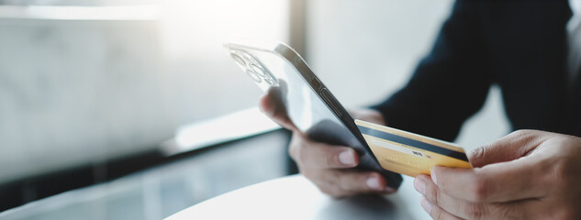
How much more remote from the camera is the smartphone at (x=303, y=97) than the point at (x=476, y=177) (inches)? 2.7 inches
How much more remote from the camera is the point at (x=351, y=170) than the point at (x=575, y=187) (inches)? 4.8 inches
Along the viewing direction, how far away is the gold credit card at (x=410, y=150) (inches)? 15.0 inches
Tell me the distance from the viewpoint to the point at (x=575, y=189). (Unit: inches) 15.1 inches
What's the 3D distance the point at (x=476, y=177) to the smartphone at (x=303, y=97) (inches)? 5.3 inches
